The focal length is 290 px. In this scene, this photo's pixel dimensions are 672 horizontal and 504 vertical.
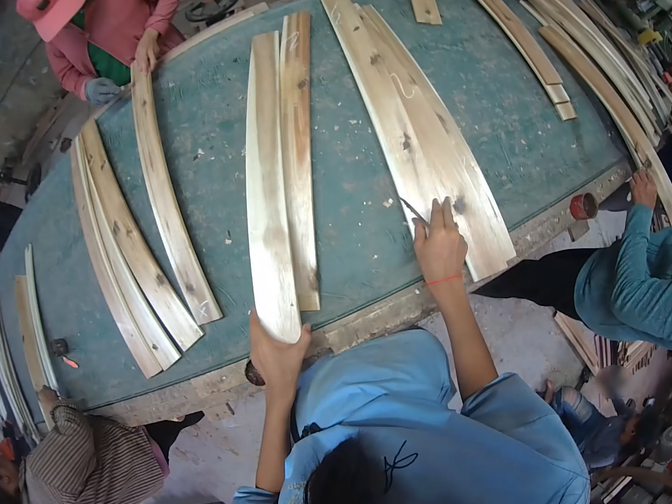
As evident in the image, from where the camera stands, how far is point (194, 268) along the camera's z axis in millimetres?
526

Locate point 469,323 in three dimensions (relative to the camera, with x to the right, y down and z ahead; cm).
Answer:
(19.5, 10.7, 37.7)

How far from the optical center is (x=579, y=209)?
494 mm

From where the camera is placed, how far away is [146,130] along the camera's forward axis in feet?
1.67

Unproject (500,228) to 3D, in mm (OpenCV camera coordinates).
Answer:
(309, -45, 473)

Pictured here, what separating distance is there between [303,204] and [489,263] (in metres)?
0.36

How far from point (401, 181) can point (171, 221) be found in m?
0.47

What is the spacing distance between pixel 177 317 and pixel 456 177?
634 millimetres

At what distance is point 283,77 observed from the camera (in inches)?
21.33

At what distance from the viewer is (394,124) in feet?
1.63

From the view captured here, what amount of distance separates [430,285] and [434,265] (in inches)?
1.25

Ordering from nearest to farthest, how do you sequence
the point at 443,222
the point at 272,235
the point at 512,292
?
the point at 443,222 < the point at 272,235 < the point at 512,292

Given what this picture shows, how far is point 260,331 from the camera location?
0.42m

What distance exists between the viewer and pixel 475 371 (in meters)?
0.36

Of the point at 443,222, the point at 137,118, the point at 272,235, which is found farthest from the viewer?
the point at 137,118

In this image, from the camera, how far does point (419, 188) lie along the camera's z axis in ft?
1.61

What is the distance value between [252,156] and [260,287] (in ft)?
0.79

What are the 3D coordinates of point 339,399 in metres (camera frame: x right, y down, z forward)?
(0.002, 0.221, 0.386)

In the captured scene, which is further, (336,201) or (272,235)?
(336,201)

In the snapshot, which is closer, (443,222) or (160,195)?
(443,222)

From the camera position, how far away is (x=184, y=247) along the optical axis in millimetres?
524

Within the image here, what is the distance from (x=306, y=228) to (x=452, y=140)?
1.091 ft

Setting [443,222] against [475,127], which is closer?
[443,222]
